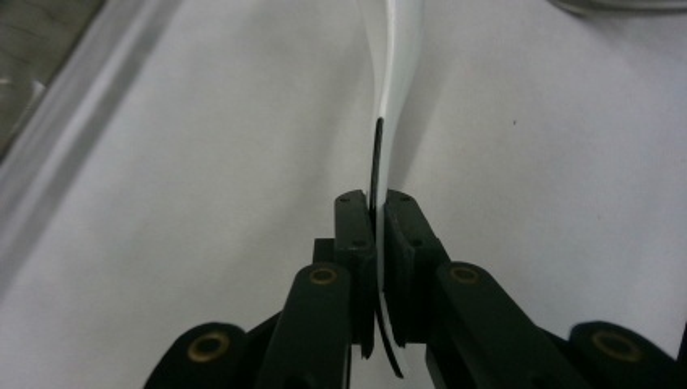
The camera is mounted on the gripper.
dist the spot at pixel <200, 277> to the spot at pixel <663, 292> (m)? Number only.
0.166
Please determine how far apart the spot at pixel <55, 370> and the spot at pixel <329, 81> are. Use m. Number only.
0.138
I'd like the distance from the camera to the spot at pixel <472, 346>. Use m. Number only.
0.052
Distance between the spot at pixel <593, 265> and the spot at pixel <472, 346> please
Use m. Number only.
0.104
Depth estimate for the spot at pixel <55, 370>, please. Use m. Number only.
0.116
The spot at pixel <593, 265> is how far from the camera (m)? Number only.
0.127
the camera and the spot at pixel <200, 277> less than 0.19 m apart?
Yes
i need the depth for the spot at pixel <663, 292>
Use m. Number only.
0.126
